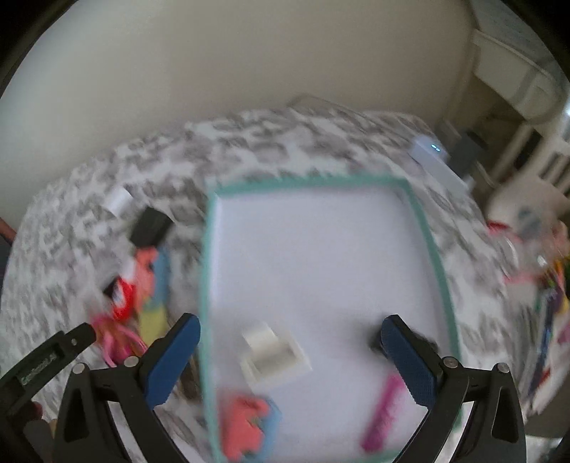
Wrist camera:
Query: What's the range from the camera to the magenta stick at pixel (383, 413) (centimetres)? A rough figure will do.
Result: That's 14 centimetres.
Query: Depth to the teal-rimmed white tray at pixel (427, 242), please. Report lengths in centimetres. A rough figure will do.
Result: 20 centimetres.
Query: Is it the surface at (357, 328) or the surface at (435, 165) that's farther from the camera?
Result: The surface at (435, 165), I'd say.
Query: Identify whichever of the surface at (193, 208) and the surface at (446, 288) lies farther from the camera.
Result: It's the surface at (193, 208).
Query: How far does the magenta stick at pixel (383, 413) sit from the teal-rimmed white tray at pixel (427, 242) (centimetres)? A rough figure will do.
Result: ~18 centimetres
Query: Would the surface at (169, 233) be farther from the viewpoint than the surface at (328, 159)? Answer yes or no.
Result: No
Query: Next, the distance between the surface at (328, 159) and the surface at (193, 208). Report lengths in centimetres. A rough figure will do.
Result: My estimate is 19 centimetres.
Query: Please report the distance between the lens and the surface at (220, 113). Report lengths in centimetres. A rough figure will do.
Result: The depth is 37 centimetres.
